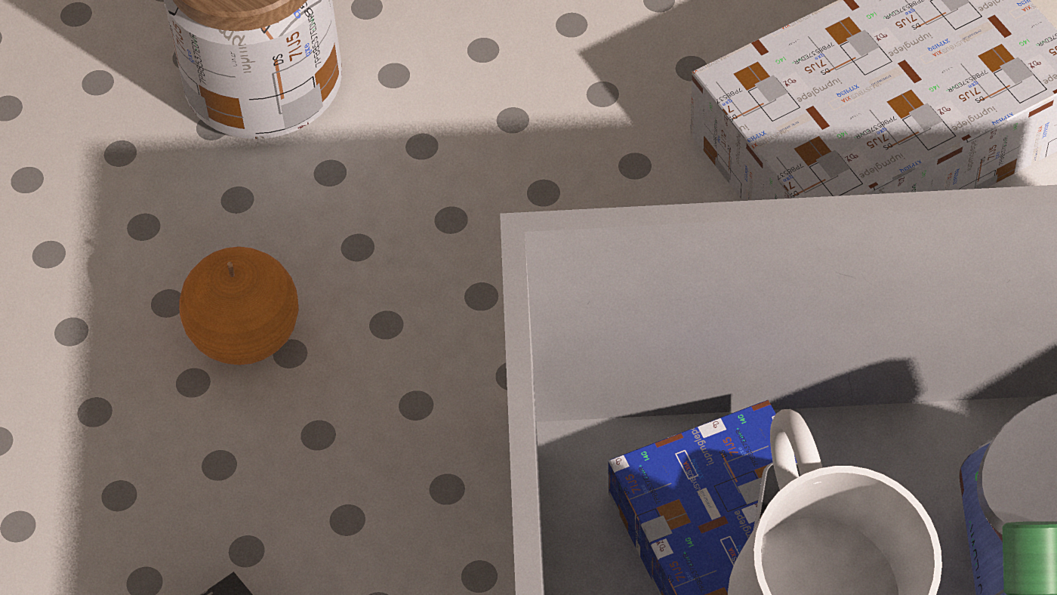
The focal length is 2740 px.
The distance from the camera to the mug near column 835, row 529 is 1.23 m.
The distance from the camera to the point at column 152, row 530 is 1.35 m.
The distance from the camera to the point at column 938, row 393 is 1.37 m.
The distance from the camera to the point at column 886, row 337 is 1.33 m.
